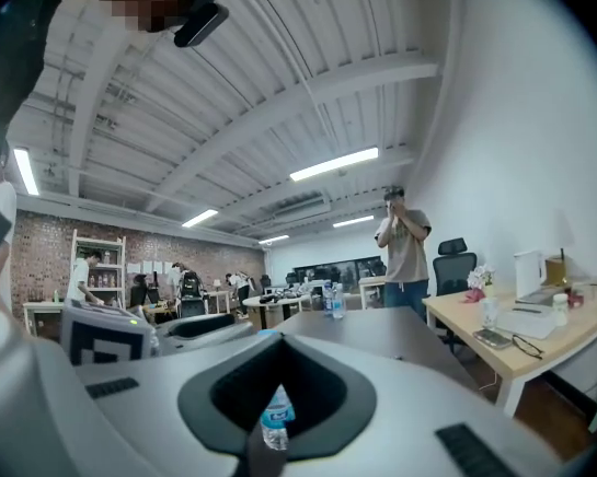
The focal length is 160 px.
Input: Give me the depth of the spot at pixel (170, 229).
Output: 363.5 centimetres
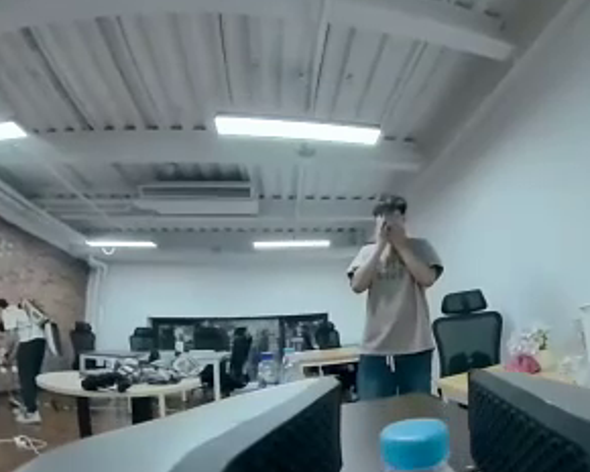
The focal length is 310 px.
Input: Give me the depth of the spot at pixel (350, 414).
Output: 88.5 centimetres
